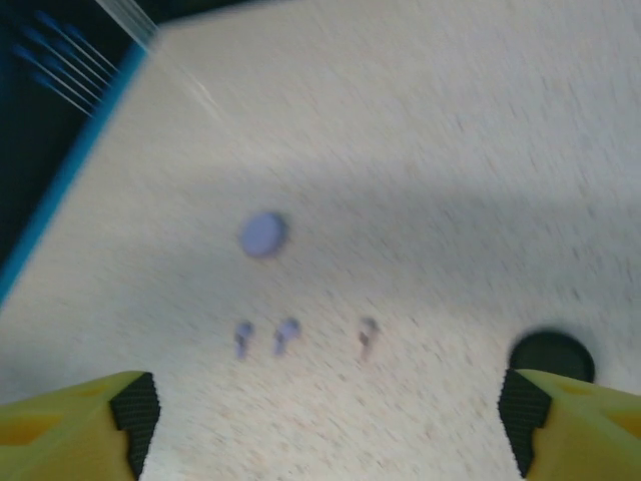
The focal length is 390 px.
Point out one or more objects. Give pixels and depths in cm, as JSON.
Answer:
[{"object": "speckled bench", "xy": [430, 140], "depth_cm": 37.7}]

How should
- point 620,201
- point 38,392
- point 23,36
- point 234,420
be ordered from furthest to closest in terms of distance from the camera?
point 23,36, point 38,392, point 234,420, point 620,201

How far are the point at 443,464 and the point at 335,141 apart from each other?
0.317 metres

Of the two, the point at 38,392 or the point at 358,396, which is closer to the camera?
the point at 358,396

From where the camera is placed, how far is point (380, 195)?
0.375 meters

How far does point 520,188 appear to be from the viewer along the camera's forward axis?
1.048ft

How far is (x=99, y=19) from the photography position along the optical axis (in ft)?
2.407

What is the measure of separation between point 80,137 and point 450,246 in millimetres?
718

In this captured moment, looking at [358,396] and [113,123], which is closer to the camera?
[358,396]

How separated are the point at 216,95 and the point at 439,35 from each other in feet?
1.035

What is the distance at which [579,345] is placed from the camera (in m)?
0.243

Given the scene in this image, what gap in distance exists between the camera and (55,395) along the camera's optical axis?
7.6 centimetres

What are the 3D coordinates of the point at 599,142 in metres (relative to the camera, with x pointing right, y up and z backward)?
(0.220, 0.081, -0.307)

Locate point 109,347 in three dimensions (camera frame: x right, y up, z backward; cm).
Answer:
(-24.3, -11.7, -44.5)

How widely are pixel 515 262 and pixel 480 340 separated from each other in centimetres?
6.6

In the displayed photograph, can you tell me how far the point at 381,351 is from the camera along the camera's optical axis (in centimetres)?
31.2

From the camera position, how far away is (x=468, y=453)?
258 millimetres

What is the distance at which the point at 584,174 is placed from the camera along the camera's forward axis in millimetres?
302
